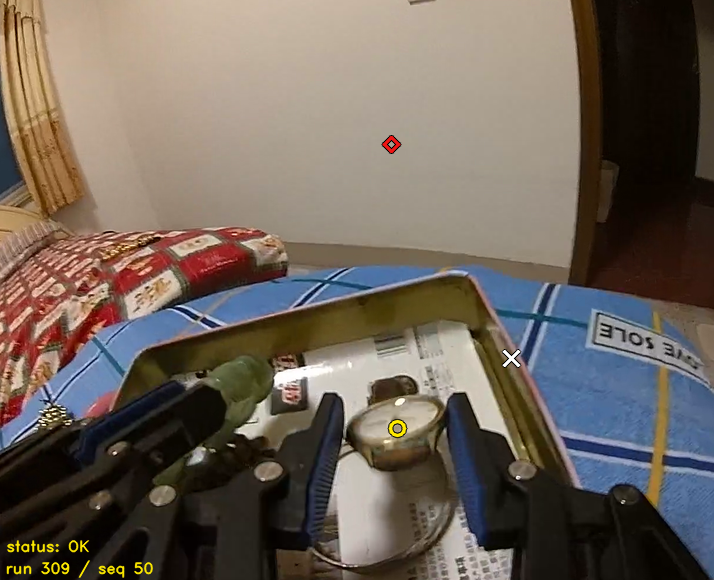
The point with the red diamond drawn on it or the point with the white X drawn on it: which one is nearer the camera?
It's the point with the white X drawn on it.

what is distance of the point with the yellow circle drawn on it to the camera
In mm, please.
Maybe 107 millimeters.

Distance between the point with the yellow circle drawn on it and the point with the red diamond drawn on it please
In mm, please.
Roughly 1191 millimeters in a straight line.

